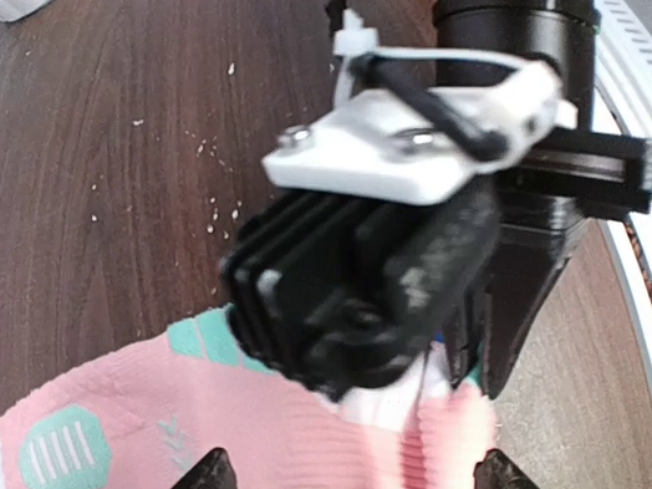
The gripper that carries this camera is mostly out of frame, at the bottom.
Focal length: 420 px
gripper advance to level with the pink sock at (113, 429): 2.3 in
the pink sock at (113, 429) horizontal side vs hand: left
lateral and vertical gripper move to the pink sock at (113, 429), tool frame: 4.7 in left, then 2.4 in down
